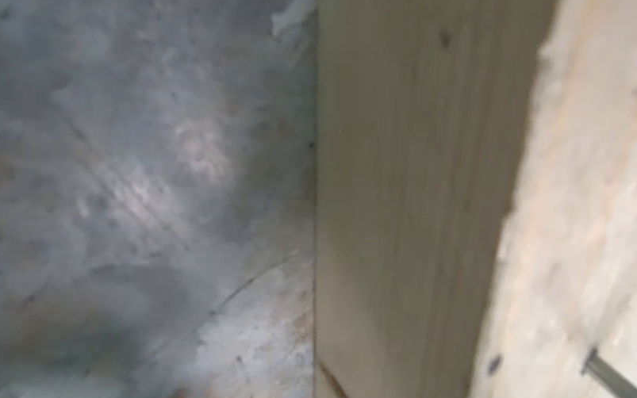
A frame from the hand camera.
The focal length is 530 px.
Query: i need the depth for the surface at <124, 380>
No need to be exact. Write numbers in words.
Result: eighty-seven millimetres
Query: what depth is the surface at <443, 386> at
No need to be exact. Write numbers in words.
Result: seventy-four millimetres
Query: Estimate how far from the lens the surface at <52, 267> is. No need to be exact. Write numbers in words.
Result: seventy-two millimetres
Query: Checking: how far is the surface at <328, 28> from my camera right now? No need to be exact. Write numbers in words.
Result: seventy-five millimetres
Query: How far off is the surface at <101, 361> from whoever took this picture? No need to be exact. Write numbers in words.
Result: eighty-three millimetres
